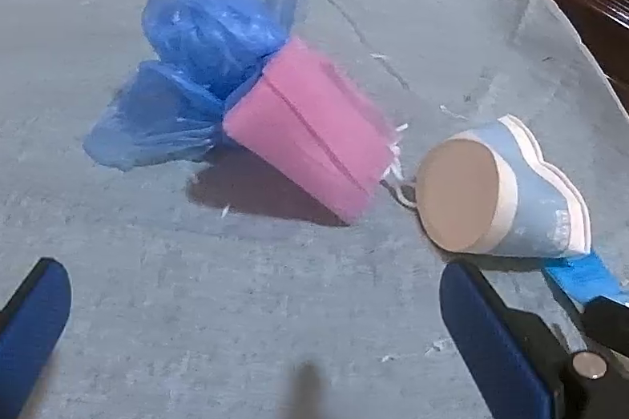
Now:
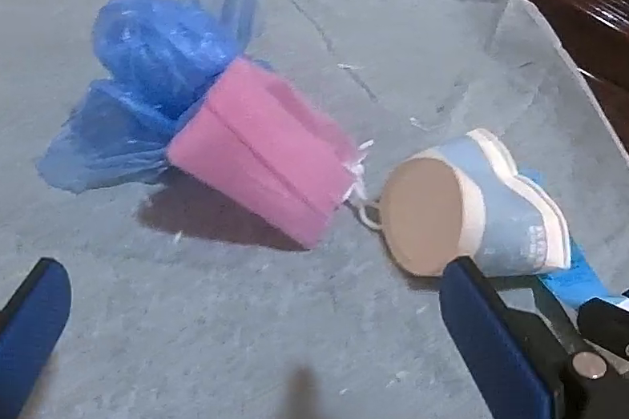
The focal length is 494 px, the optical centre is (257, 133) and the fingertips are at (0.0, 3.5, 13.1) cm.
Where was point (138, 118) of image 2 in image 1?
[187, 98]
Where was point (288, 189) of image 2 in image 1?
[335, 165]
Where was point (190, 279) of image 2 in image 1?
[238, 251]
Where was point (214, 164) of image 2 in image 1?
[267, 138]
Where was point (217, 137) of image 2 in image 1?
[272, 112]
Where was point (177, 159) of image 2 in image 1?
[232, 133]
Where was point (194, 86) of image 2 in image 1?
[243, 67]
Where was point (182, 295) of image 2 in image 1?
[231, 266]
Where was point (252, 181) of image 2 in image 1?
[303, 155]
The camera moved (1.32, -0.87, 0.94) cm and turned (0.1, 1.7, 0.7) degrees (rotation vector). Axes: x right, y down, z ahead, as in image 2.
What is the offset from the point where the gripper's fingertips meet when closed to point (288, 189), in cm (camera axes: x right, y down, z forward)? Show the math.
Match in image 1: (335, 165)
Lens distortion: small
Corrected for the turn = (335, 165) rotated by (-0.1, -1.7, -0.7) degrees = (320, 165)
Shift in x = 320 - 288 = 32 px
Pixels from centre = 320 - 257 = 63 px
Depth = (focal length × move right - pixels from centre × move ahead) / shift = (494 × 1.32 - 63 × 0.94) / 32 = (652.08 - 59.22) / 32 = 592.86 / 32 = 18.5 cm
Right of the camera = (x - centre x) × depth / focal length = (288 - 257) × 18.5 / 494 = 1.2 cm
Down from the camera = (y - centre y) × depth / focal length = (189 - 133) × 18.5 / 494 = 2.1 cm
Offset = (right, down, depth) - fingertips = (1.2, 2.1, 18.5) - (0.0, 3.5, 13.1) = (1.2, -1.4, 5.4) cm
Between the fingers? no
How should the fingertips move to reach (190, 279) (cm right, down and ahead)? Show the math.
Match in image 1: (238, 251)
Lens distortion: too large to triangulate
Depth ≈ 18.5 cm
Right of the camera ≈ -2.6 cm
Down from the camera ≈ 5.7 cm
Offset = (right, down, depth) - fingertips = (-2.6, 5.7, 18.5) - (0.0, 3.5, 13.1) = (-2.6, 2.2, 5.4) cm
Between the fingers? no
